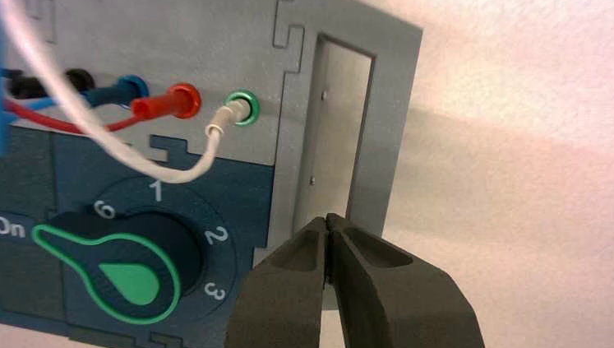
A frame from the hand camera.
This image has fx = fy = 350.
Guess how far the pale plug at x=228, y=116 is from the lens. Answer in a sentence.
=> Looking through the camera, the pale plug at x=228, y=116 is about 12.4 cm away.
Between the red plug at x=166, y=103 and the spot at x=428, y=187, how far is it? Answer in a sentence.
=> From the spot at x=428, y=187 to the red plug at x=166, y=103 it is 16.5 cm.
What distance separates the pale plug at x=228, y=116 from the spot at x=312, y=272? Answer in a sentence.
=> Between the pale plug at x=228, y=116 and the spot at x=312, y=272, the distance is 6.5 cm.
whats closer to the camera the spot at x=130, y=230 or the red plug at x=166, y=103
Answer in a sentence.
=> From the camera's viewpoint, the closer of the spot at x=130, y=230 and the red plug at x=166, y=103 is the red plug at x=166, y=103.
How far away from the viewer does the spot at x=325, y=6 sit? Answer in a sentence.
=> The scene depth at the spot at x=325, y=6 is 12.1 cm.
How much distance separates the camera from the spot at x=312, y=272? Answer in a sentence.
=> From the lens, the spot at x=312, y=272 is about 8.6 cm away.
